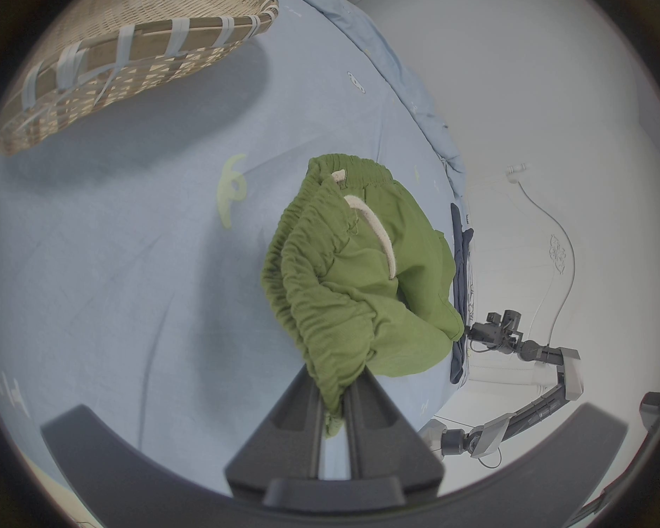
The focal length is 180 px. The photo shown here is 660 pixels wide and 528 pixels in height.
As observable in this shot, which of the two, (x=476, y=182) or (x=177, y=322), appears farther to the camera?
(x=476, y=182)

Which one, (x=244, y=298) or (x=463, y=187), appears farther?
(x=463, y=187)

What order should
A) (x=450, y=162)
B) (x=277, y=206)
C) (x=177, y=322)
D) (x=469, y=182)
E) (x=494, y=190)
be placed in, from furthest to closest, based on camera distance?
(x=469, y=182), (x=494, y=190), (x=450, y=162), (x=277, y=206), (x=177, y=322)

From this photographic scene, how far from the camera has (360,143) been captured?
0.224 metres

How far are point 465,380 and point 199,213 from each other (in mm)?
1154

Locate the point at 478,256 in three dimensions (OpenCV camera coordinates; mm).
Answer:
(895, -47, 908)

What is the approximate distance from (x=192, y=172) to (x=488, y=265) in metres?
1.256

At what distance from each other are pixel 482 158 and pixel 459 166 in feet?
2.777

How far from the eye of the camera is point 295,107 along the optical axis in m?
0.152

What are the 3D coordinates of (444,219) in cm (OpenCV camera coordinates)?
(38.5, -15.0, 53.8)

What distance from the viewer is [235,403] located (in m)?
0.094

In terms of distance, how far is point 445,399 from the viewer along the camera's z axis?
1.555 feet

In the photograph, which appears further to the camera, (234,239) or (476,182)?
(476,182)

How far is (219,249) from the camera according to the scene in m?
0.104

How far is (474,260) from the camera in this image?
36.14 inches

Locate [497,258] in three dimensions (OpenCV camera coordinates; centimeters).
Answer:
(96.7, -3.5, 81.4)

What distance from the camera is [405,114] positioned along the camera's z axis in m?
0.433

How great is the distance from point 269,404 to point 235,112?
0.747ft

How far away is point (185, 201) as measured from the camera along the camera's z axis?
0.295 ft

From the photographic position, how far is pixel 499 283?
30.04 inches

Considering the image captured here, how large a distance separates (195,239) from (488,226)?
137.7cm

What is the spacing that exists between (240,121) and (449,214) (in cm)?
73.1

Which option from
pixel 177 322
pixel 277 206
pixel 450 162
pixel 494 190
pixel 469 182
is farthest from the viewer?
pixel 469 182
